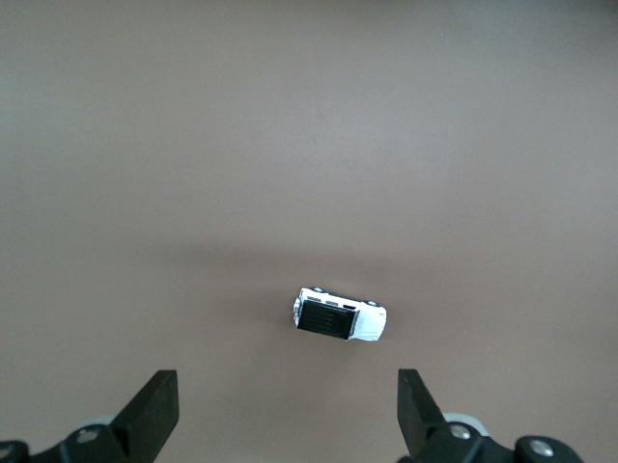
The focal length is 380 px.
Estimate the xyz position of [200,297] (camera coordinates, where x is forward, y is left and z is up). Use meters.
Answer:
(0.543, 0.162, -0.090)

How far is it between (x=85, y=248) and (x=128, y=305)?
10.2 cm

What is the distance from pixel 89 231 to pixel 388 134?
444mm

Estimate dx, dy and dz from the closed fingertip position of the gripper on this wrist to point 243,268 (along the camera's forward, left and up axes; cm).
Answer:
(37.2, 8.7, 1.5)

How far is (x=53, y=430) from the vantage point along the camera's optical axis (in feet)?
1.88

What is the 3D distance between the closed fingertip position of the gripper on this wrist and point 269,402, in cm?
44.4

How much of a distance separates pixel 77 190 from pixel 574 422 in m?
0.81

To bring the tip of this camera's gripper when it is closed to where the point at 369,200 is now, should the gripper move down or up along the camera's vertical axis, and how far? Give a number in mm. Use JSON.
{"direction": "up", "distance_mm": 112}

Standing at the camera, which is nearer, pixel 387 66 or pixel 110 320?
pixel 387 66

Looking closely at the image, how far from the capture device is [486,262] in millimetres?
530

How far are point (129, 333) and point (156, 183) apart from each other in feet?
0.74

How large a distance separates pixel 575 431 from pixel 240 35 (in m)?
0.75

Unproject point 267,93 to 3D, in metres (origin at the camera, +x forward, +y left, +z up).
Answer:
(0.504, 0.059, 0.193)

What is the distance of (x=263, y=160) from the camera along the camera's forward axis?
516 mm

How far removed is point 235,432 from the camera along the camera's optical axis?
569 mm

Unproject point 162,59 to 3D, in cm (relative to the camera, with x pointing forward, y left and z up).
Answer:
(50.0, 20.1, 23.8)

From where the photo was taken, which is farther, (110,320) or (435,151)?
(110,320)

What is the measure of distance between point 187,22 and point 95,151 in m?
0.22

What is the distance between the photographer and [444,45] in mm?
493

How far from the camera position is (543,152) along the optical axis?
1.671 ft

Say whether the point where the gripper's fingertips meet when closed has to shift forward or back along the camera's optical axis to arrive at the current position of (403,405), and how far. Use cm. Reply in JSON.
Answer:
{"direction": "back", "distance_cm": 2.0}

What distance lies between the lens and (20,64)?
0.50 meters

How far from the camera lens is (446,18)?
0.49 meters

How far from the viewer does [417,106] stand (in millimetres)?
504
